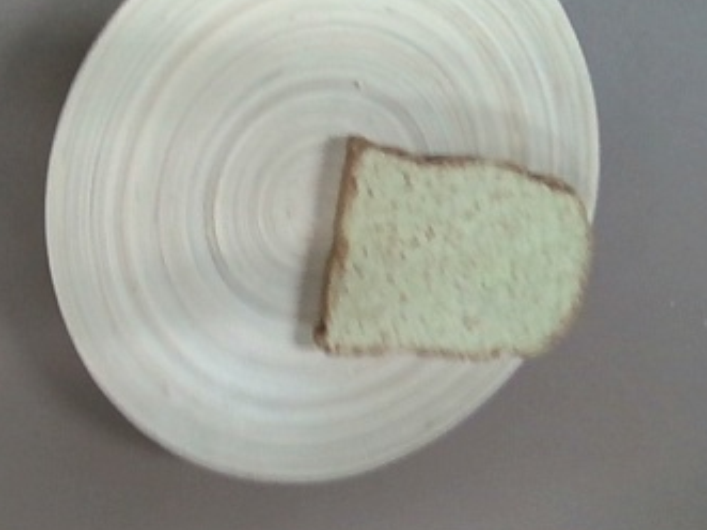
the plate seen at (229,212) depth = 17.1 inches
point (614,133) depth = 21.5 inches
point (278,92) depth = 16.8 inches
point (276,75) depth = 16.6 inches
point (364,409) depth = 19.2 inches
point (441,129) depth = 18.5 inches
